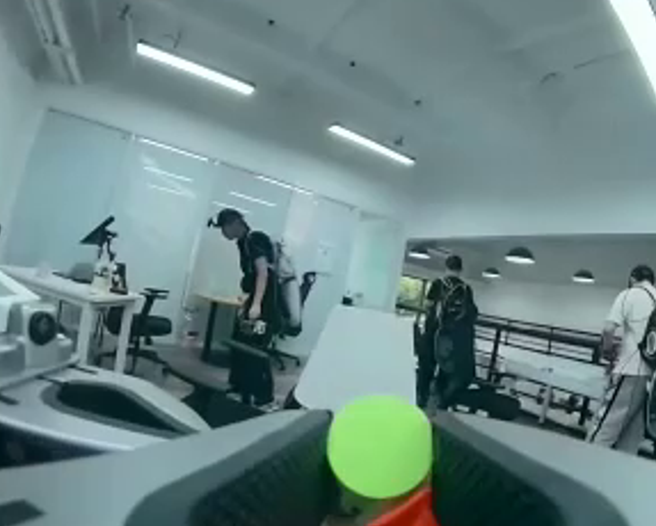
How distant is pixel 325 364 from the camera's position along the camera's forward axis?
572mm

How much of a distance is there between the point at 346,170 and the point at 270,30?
89.72 inches

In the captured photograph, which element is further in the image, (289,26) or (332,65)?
(332,65)

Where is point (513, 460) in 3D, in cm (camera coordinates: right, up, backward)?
(4.1, -4.6, -6.6)

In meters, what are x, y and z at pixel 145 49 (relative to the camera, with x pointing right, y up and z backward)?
(-1.798, 1.977, -2.825)

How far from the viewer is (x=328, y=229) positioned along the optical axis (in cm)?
502.4

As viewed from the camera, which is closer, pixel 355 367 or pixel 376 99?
pixel 355 367

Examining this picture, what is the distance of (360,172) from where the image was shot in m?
5.25

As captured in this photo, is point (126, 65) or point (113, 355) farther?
point (126, 65)

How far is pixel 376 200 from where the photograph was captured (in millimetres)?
5361

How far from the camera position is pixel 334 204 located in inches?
200.38

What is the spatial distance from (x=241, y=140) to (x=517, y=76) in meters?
3.57

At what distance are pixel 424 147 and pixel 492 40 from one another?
2593mm

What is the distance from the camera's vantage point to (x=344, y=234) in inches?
201.80

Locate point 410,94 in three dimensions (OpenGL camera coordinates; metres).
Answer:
(1.025, 2.201, -4.097)

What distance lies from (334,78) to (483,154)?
92.90 inches

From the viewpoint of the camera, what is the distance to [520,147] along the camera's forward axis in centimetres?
396.2

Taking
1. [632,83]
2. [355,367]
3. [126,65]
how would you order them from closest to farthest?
[355,367], [632,83], [126,65]

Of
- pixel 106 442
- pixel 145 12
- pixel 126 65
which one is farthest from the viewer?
pixel 126 65

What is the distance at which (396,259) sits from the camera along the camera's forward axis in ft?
17.77

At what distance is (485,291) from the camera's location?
5.46m

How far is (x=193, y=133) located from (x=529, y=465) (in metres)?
4.93

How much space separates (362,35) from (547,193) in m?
2.86
